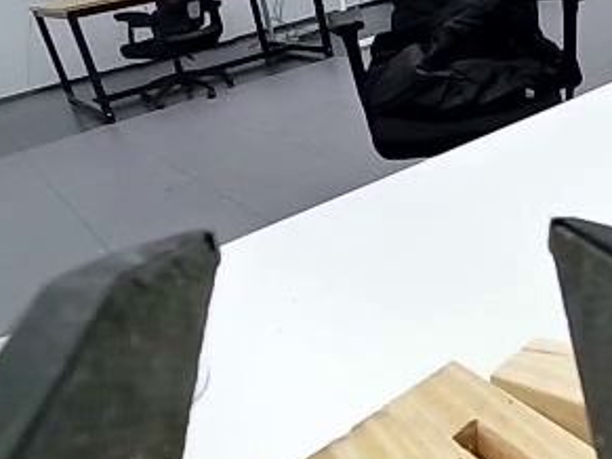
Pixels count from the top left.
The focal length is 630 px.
How far back from the lens is the spot at (x=87, y=386)?
[1] 2.5 inches
[2] 5.4 inches
[3] 11.3 inches
1
How far off is the spot at (x=600, y=403) from whoever took this picture?
[1] 6.8 inches
[2] 3.2 inches
2
how far is it the spot at (x=434, y=177) to the spot at (x=165, y=344)
[1] 49.2 inches
[2] 19.8 inches
[3] 31.2 inches
[4] 77.5 inches
2
the depth at the spot at (x=434, y=177)?
[1] 48.1 inches
[2] 22.1 inches
[3] 104.7 inches
[4] 10.2 inches
2
